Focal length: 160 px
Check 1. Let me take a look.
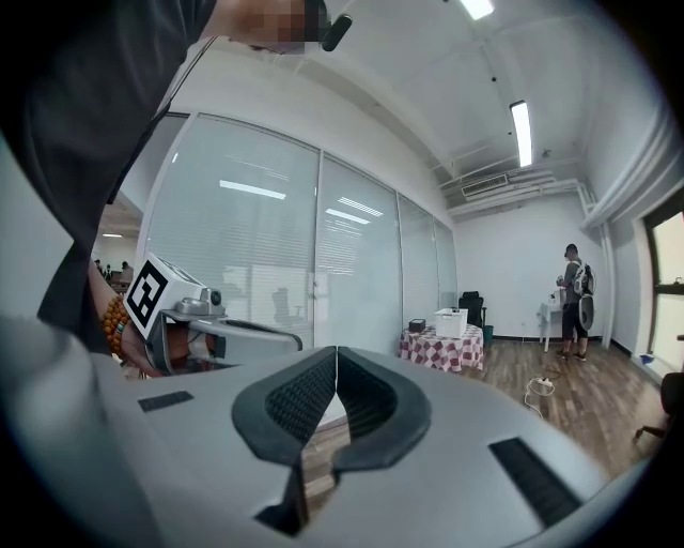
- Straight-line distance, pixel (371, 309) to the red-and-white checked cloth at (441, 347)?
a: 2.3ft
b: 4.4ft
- a: 2.3ft
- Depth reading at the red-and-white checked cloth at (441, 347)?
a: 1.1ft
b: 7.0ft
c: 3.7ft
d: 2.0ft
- c: 3.7ft
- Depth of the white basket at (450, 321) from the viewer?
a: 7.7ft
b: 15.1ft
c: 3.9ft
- c: 3.9ft
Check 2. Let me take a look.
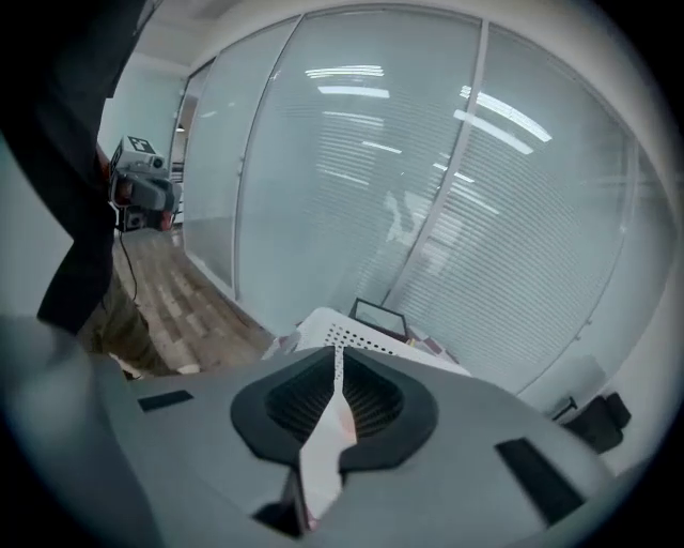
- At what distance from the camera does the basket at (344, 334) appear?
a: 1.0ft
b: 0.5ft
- a: 1.0ft
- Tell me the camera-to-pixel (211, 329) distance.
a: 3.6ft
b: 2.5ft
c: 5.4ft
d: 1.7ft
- a: 3.6ft
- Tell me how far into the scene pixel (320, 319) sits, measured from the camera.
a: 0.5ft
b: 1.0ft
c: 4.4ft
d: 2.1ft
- b: 1.0ft
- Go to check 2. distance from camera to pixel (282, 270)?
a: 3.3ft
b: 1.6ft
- a: 3.3ft
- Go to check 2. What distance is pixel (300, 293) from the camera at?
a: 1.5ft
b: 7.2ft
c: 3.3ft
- c: 3.3ft
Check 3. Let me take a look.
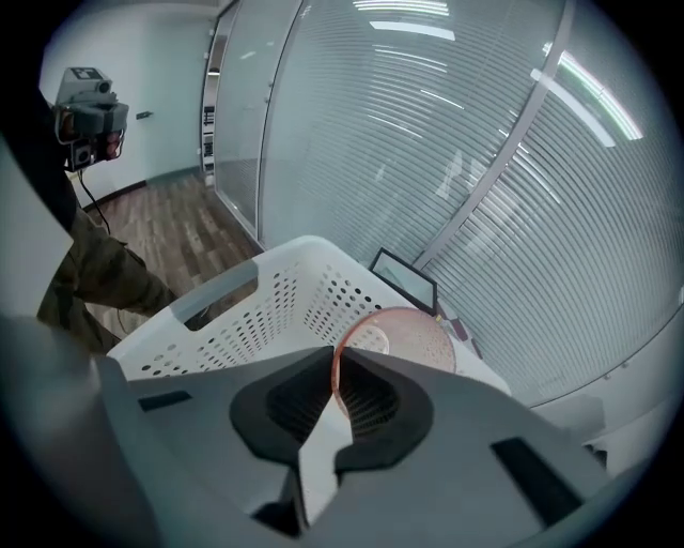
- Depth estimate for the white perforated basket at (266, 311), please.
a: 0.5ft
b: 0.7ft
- b: 0.7ft
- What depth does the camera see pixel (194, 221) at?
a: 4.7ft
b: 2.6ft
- a: 4.7ft
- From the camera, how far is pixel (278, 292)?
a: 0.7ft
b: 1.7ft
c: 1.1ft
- a: 0.7ft
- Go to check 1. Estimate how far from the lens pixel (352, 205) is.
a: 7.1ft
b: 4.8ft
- b: 4.8ft
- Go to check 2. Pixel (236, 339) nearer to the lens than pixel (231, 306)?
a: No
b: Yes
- b: Yes
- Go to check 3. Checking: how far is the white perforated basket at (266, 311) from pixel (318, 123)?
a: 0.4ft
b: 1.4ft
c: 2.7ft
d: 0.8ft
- c: 2.7ft
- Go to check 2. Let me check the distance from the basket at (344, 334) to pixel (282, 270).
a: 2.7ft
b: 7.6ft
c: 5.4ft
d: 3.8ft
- a: 2.7ft
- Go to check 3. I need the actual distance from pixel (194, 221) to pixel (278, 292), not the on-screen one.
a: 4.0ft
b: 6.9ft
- b: 6.9ft
